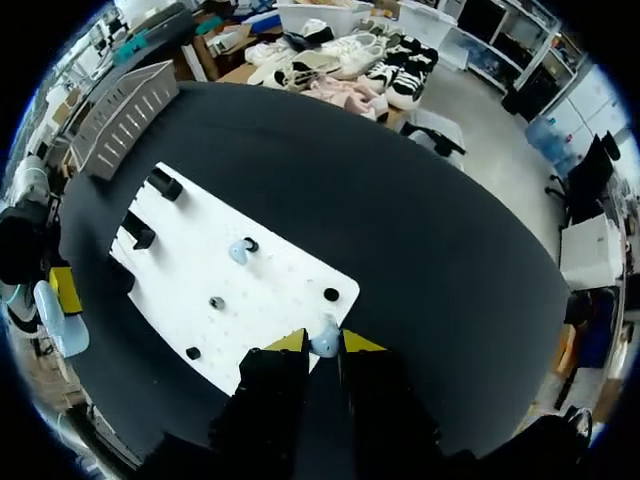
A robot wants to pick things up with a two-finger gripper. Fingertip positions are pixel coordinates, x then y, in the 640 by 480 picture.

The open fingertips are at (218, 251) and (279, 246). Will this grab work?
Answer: Yes

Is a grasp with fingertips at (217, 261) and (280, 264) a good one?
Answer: Yes

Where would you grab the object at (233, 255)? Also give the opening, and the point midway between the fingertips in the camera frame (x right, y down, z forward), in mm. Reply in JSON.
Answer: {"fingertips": [[217, 262], [281, 253]], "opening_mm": 60, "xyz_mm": [-64, 6, 168]}

